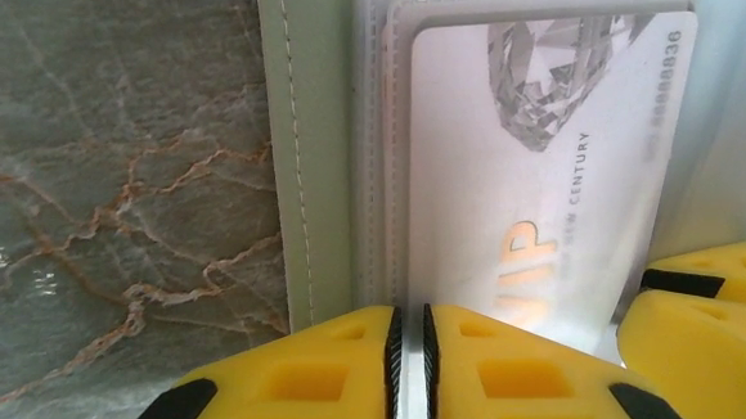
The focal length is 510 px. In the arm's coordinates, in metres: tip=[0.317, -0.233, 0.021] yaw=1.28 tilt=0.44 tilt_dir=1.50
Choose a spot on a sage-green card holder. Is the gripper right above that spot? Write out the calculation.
Sage-green card holder: at (744, 179)
Where the gripper would land: (410, 326)
Offset right in the image ≈ 0.088 m
Offset up in the image ≈ 0.013 m
Image right, in the arm's axes = (cos(yaw), sin(yaw)) = (cos(1.28), sin(1.28)) = (0.287, 0.958)
Image up, in the arm's axes = (-sin(yaw), cos(yaw)) = (-0.958, 0.287)
Move = offset right × image right + offset up × image up = 0.088 × (0.287, 0.958) + 0.013 × (-0.958, 0.287) = (0.013, 0.088) m
New position = tip + move = (0.317, -0.233) + (0.013, 0.088) = (0.330, -0.145) m
Length of the move = √(0.013² + 0.088²) = 0.089 m
Lined up (within 0.02 m)? 0.089 ≥ 0.02, so no
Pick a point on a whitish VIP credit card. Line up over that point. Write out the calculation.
Whitish VIP credit card: at (544, 120)
Where the gripper would land: (410, 326)
Offset right in the image ≈ 0.024 m
Offset up in the image ≈ 0.038 m
Image right, in the arm's axes = (cos(yaw), sin(yaw)) = (cos(1.28), sin(1.28)) = (0.287, 0.958)
Image up, in the arm's axes = (-sin(yaw), cos(yaw)) = (-0.958, 0.287)
Move = offset right × image right + offset up × image up = 0.024 × (0.287, 0.958) + 0.038 × (-0.958, 0.287) = (-0.030, 0.034) m
New position = tip + move = (0.317, -0.233) + (-0.030, 0.034) = (0.287, -0.199) m
Length of the move = √((-0.030)² + 0.034²) = 0.045 m
Already lined up (within 0.02 m)? 0.045 ≥ 0.02, so no
